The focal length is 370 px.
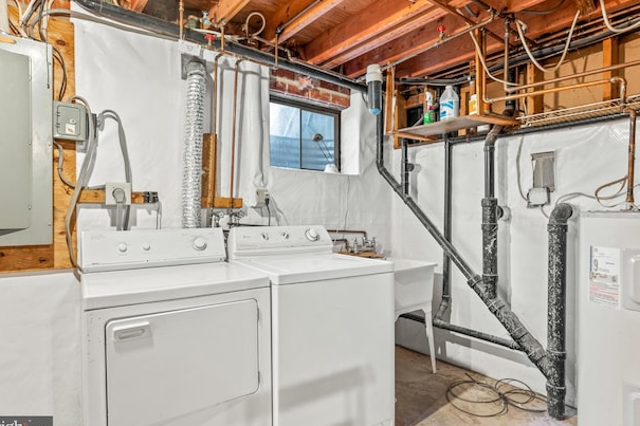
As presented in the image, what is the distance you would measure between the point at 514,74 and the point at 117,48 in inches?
100

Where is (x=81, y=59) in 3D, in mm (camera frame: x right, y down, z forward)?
(-1253, -807, 1958)

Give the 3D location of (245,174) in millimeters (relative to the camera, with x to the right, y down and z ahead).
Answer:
(-499, -256, 2511)

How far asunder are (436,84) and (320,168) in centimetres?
114

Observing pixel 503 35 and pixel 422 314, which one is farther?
pixel 422 314

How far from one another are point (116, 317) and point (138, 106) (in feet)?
4.31

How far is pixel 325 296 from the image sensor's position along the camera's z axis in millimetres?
1745

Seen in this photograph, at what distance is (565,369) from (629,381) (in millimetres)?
746

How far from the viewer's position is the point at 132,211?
2.10 metres

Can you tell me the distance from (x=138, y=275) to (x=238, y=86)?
141cm

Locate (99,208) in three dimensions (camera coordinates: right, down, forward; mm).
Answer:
(-1191, -22, 2011)

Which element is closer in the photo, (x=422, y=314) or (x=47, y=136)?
(x=47, y=136)

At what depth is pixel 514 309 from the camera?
2548 mm

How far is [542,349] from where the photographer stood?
2.31 meters

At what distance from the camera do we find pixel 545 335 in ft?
7.90

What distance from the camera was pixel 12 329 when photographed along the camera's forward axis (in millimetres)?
1762

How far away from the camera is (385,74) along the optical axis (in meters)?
3.00

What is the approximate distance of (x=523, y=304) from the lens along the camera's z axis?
2.51 m

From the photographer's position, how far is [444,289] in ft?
9.67

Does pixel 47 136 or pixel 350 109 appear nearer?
pixel 47 136

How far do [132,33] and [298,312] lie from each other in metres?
1.80

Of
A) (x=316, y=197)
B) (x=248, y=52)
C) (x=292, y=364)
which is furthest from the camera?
(x=316, y=197)

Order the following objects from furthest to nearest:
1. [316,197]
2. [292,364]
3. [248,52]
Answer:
[316,197] > [248,52] > [292,364]
